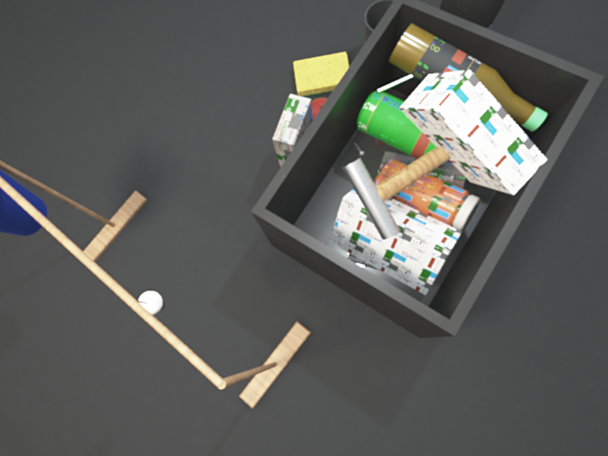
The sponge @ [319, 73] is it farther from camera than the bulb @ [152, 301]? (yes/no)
yes

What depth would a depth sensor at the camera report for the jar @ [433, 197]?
approximately 67 centimetres

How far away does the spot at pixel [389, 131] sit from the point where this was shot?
approximately 70 centimetres

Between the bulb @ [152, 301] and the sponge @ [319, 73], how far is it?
approximately 60 centimetres

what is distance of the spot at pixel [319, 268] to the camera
approximately 70 centimetres

